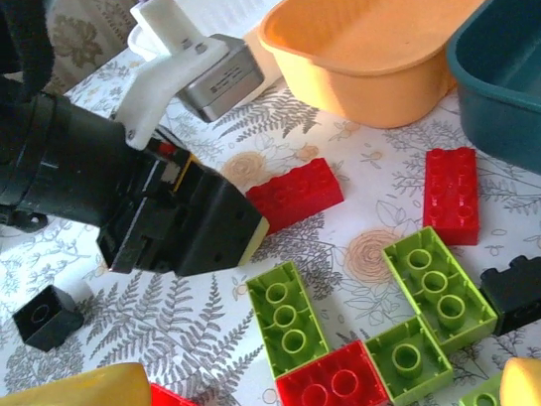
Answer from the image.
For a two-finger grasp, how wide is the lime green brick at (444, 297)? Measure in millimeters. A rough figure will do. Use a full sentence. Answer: The lime green brick at (444, 297) is approximately 33 millimeters in width.
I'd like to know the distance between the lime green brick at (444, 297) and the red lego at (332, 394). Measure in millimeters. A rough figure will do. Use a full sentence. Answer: The actual distance between the lime green brick at (444, 297) and the red lego at (332, 394) is close to 74 millimeters.
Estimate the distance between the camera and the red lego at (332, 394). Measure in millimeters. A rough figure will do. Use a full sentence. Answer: The image puts the red lego at (332, 394) at a depth of 186 millimeters.
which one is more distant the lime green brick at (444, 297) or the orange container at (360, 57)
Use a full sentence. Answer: Seen from the camera, of the lime green brick at (444, 297) and the orange container at (360, 57) the further one is the orange container.
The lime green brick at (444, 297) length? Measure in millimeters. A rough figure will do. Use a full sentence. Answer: Based on the photo, the length of the lime green brick at (444, 297) is estimated at 65 millimeters.
